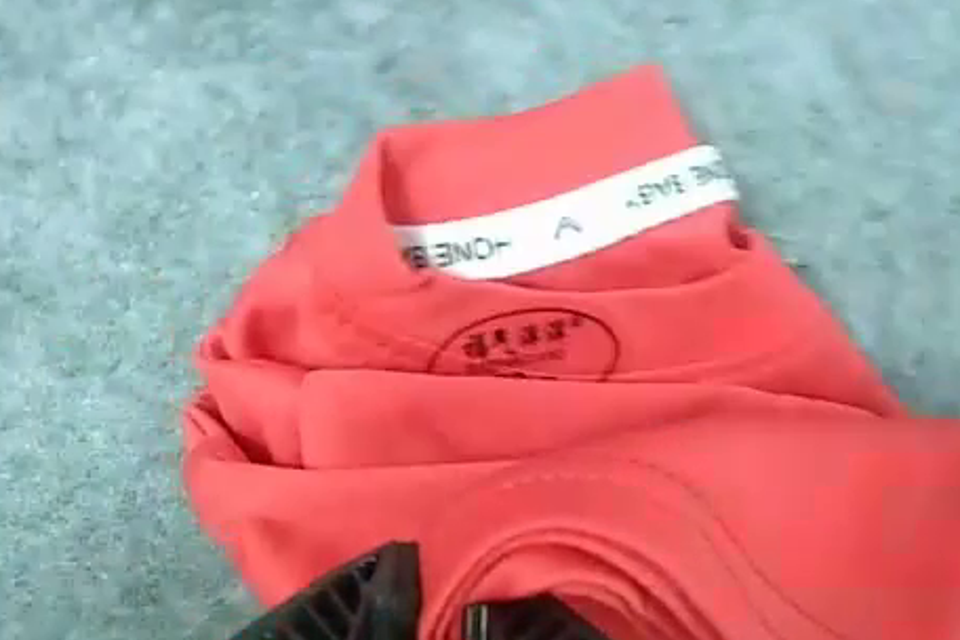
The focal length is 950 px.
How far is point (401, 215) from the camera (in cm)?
14.4
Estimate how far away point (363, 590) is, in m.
0.12
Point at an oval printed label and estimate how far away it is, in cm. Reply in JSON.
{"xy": [525, 346], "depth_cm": 15.0}
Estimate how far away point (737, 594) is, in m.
0.13
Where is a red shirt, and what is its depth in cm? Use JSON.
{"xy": [647, 443], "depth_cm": 13.6}
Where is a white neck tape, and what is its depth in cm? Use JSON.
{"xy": [563, 230], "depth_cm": 15.2}
